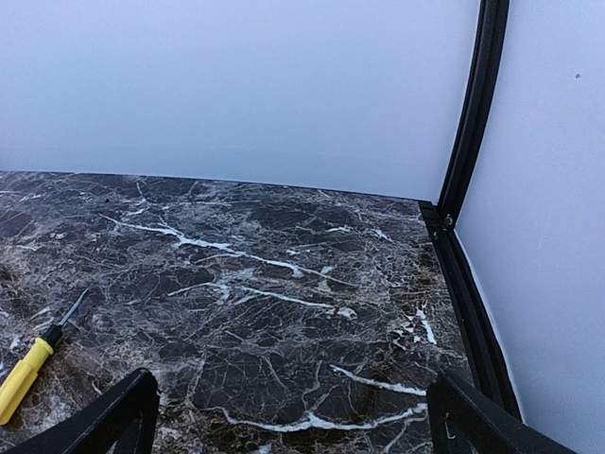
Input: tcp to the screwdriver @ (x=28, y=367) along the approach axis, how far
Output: around 49 mm
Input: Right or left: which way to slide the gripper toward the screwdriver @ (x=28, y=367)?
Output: left
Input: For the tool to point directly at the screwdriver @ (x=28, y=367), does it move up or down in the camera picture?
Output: down
